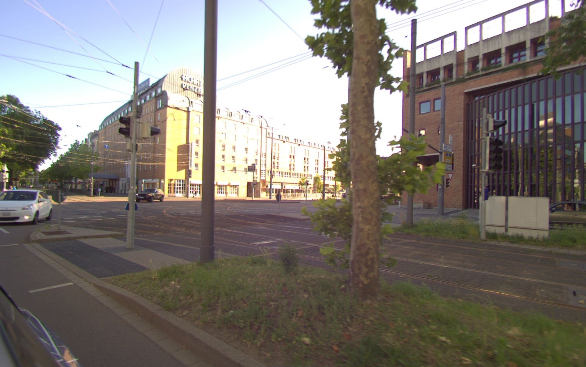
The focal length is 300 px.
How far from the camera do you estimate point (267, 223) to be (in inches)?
586

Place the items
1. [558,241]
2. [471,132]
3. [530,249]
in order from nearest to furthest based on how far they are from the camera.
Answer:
[530,249] → [558,241] → [471,132]

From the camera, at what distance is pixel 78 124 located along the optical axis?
19478mm

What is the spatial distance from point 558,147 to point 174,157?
209ft

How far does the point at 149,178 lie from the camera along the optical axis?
72.4 meters

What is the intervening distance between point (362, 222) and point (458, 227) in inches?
175

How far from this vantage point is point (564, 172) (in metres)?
27.9

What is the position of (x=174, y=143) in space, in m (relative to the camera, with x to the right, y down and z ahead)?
(-25.38, -8.35, 67.58)

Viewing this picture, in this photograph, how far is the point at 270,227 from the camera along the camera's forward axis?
42.3 ft

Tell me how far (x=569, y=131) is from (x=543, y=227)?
20662 mm

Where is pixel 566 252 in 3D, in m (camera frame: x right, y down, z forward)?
(7.67, 1.87, 8.38)

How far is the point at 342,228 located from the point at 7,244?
10.8 m

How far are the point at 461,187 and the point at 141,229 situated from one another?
1308 inches

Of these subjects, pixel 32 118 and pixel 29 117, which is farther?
pixel 32 118

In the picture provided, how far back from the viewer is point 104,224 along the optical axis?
13.2 m

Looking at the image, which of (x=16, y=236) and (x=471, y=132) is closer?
(x=16, y=236)

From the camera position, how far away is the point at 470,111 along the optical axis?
3359 centimetres

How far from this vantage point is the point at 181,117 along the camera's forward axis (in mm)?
69149

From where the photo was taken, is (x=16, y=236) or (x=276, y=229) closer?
(x=16, y=236)

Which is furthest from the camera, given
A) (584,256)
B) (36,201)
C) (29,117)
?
(29,117)

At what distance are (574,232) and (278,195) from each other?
1421 cm

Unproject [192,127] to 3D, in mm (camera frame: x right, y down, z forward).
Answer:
(-22423, -12449, 71113)

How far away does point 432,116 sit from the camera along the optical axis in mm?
36588
